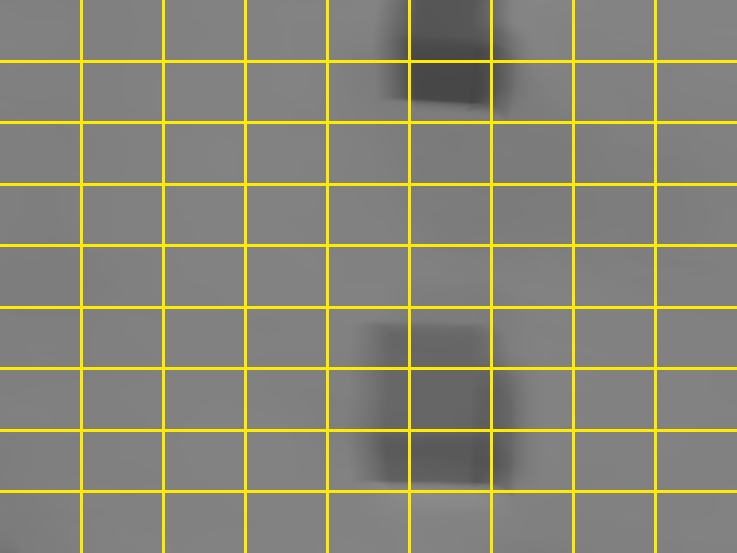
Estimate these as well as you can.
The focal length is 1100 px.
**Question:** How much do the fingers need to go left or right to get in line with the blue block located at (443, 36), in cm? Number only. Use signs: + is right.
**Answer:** +3.2

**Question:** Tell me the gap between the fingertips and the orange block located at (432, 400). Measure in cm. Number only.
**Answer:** 24.1

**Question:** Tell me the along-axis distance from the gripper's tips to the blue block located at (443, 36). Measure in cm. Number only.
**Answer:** 35.8

